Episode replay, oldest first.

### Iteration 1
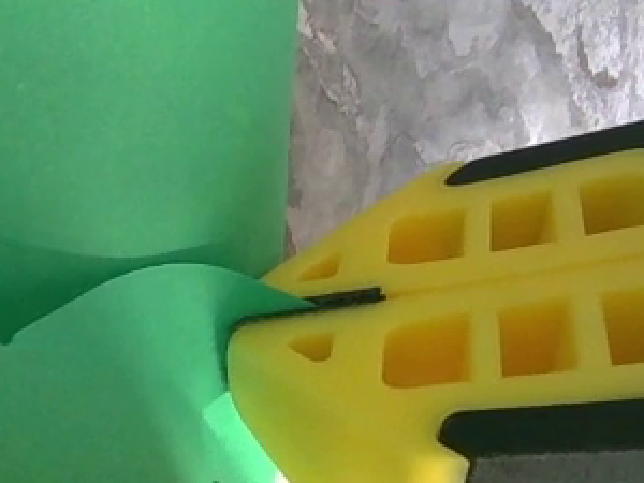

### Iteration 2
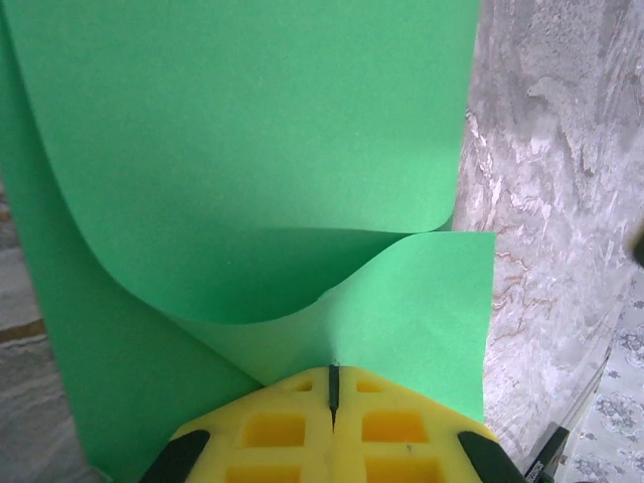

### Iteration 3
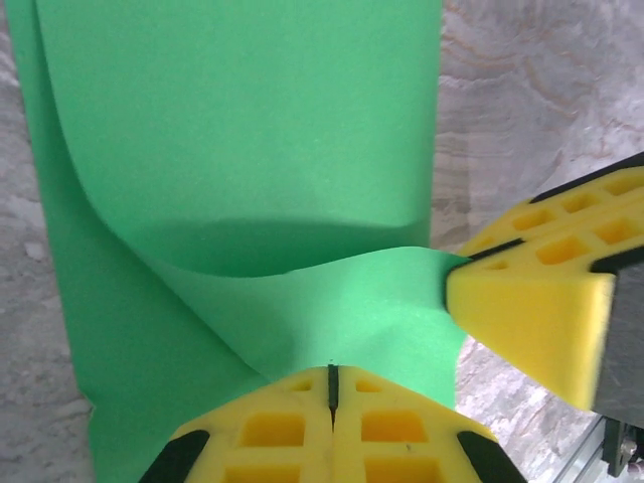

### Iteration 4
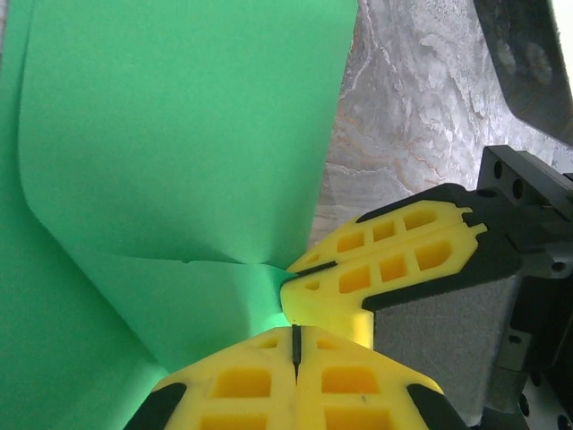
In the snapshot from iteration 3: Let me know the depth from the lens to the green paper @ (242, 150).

8.2 centimeters.

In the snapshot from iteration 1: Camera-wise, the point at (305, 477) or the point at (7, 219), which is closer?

The point at (7, 219).

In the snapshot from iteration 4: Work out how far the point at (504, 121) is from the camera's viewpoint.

30.4 centimeters.

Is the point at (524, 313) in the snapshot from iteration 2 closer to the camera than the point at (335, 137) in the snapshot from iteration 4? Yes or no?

No.

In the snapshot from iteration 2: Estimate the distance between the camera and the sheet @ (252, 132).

6.2 centimeters.

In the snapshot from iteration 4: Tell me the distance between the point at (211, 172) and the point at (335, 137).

5.9 centimeters.

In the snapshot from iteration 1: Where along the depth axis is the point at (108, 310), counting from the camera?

9.5 centimeters.

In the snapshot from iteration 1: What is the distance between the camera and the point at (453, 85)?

15.8 centimeters.

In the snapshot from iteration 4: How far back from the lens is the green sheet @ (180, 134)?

8.9 centimeters.

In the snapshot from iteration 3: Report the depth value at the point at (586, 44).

16.4 centimeters.

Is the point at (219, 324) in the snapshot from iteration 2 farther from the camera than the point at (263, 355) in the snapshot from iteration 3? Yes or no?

No.

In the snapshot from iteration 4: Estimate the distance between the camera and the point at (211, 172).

9.7 centimeters.

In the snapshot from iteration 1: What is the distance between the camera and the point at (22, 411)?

8.4 centimeters.

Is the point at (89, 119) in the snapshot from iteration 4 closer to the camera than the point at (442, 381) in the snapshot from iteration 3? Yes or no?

Yes.

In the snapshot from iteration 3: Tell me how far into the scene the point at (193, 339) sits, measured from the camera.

8.4 centimeters.

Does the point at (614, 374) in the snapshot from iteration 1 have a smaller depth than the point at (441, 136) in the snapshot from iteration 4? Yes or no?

Yes.

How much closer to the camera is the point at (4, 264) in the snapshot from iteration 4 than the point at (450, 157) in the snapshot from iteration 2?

3.5 centimeters.

